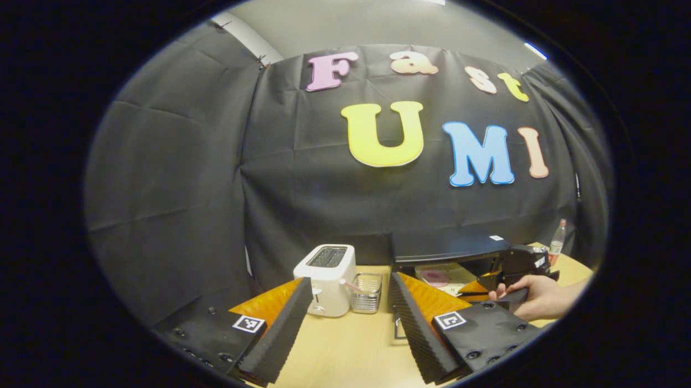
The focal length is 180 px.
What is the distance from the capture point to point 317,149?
731mm

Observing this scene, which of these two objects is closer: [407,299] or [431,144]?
[407,299]

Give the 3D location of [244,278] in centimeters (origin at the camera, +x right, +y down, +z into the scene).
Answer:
(-44.1, 41.6, 60.4)

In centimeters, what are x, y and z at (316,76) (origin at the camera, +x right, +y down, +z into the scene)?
(-17.1, -79.5, 83.3)

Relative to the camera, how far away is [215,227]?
54.3 centimetres

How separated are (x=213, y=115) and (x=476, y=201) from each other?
1254 millimetres

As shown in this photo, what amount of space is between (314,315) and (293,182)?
0.58 meters

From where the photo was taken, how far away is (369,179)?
0.68 m

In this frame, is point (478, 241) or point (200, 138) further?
point (200, 138)

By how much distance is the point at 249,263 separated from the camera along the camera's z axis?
739 mm

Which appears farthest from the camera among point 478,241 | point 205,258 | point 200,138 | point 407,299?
point 200,138

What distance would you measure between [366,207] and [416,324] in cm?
63.4

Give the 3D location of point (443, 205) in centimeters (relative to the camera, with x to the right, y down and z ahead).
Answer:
(40.0, 5.2, 64.3)

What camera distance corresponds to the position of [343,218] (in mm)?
711

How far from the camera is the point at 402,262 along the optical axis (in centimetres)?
35.3

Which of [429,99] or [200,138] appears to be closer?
[200,138]

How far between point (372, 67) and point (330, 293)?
1.18 meters

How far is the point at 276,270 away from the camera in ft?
2.47

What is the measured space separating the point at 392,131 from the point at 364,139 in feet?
0.42

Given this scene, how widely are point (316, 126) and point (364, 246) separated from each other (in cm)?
63.7

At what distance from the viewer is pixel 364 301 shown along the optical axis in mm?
392

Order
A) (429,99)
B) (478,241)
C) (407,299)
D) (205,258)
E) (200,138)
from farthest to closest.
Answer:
(429,99)
(200,138)
(205,258)
(478,241)
(407,299)

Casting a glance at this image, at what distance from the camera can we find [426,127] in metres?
0.66
